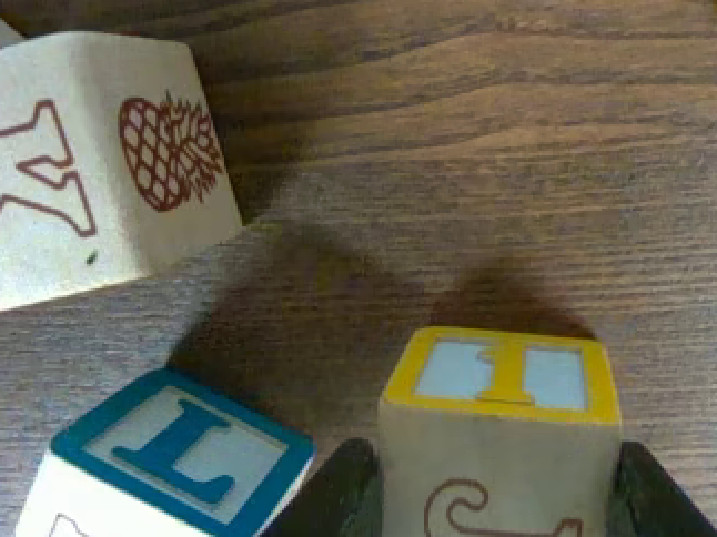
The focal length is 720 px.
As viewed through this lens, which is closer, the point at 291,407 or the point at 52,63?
the point at 52,63

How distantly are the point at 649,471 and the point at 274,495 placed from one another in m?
0.057

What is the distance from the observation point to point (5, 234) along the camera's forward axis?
9.7 cm

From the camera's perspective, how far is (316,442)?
12.9cm

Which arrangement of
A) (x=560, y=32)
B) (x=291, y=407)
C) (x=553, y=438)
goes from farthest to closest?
(x=291, y=407) > (x=560, y=32) > (x=553, y=438)

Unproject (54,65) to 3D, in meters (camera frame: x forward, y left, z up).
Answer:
(0.090, 0.035, 0.024)

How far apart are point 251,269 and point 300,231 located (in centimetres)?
1.1

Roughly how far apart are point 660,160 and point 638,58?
0.63 inches

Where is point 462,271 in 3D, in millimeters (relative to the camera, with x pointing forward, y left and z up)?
(115, -17, -1)

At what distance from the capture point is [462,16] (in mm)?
106

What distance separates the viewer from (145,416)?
0.119 m

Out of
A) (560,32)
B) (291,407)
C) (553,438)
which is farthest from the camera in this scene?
(291,407)

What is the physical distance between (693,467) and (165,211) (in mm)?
91

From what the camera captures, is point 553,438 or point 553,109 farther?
point 553,109

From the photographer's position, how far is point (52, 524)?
0.349ft

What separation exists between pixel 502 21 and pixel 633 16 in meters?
0.020

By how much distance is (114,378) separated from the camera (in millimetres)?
136

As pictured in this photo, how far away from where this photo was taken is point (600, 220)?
4.25 inches

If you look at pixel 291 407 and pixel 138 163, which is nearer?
pixel 138 163

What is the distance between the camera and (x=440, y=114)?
0.110 metres

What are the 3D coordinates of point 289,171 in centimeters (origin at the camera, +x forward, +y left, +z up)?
(11.8, 1.0, 1.6)

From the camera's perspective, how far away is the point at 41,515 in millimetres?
106

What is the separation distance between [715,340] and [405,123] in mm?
60
